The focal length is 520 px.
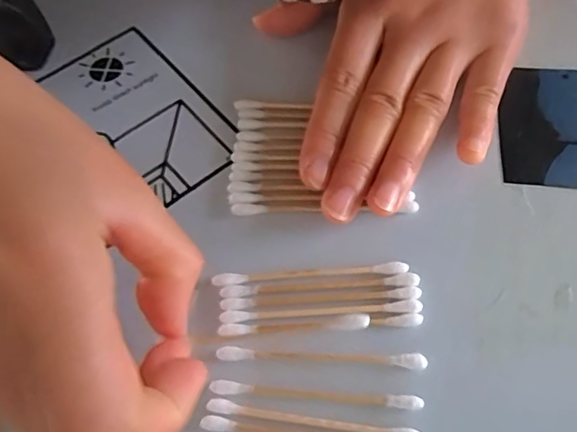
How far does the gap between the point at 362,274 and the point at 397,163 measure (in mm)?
44

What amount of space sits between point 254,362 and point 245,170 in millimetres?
76

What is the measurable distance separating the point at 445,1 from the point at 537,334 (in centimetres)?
13.7

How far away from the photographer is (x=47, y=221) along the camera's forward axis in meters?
0.120

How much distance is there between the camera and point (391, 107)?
203 millimetres

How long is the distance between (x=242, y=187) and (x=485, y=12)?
0.405ft

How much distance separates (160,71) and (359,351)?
5.98 inches

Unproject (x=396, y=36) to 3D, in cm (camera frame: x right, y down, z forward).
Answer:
(4.5, -7.4, 21.2)

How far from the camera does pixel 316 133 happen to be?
0.206m

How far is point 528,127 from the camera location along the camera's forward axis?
0.212m

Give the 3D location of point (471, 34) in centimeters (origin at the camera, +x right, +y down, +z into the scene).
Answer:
(7.7, -7.5, 21.1)

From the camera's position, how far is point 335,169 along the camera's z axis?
0.200 metres

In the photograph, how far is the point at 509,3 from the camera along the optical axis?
214 millimetres

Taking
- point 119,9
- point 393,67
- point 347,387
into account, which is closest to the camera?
point 347,387

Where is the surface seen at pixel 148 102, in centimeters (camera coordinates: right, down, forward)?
(-5.8, -4.9, 23.8)

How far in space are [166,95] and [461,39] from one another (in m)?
0.128

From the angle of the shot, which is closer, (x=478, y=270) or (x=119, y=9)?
(x=478, y=270)

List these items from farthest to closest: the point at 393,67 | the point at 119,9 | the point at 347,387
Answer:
the point at 119,9 > the point at 393,67 > the point at 347,387

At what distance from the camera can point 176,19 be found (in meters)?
0.258

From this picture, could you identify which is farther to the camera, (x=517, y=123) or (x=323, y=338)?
(x=517, y=123)

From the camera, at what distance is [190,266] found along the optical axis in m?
0.170

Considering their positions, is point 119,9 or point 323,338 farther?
point 119,9

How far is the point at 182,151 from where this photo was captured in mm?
225
